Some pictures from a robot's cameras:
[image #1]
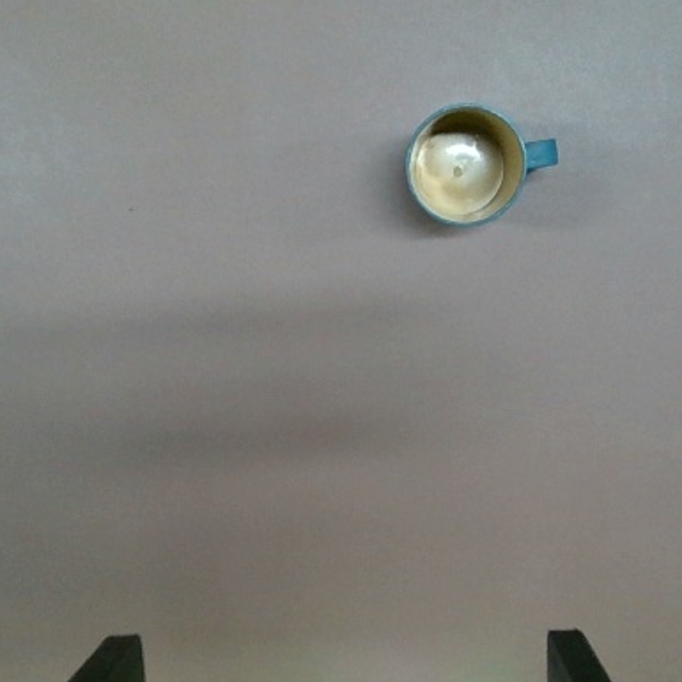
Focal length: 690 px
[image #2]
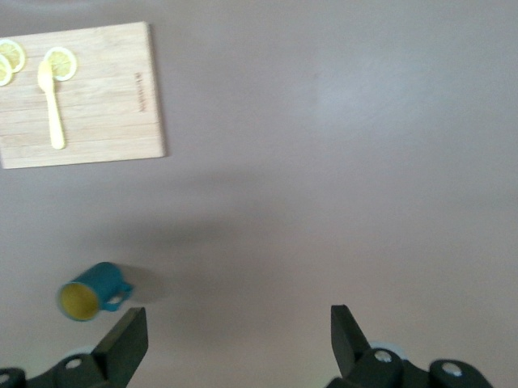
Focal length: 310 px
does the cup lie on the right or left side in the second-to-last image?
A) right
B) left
A)
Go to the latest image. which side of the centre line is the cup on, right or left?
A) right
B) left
B)
